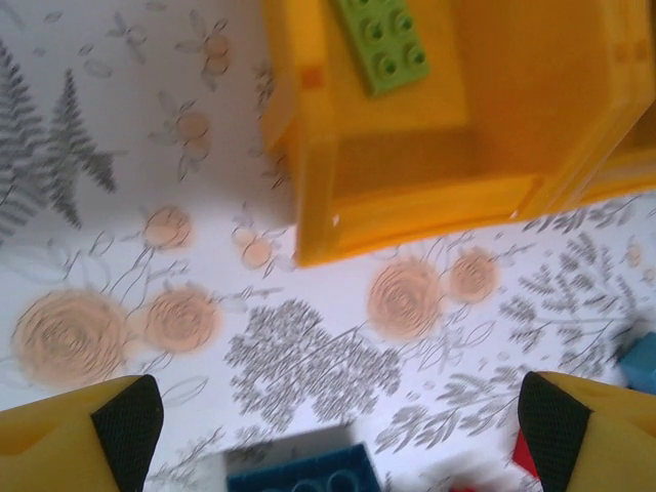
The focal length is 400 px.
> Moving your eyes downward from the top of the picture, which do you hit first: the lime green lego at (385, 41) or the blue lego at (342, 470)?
the lime green lego
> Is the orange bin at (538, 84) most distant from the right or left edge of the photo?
left
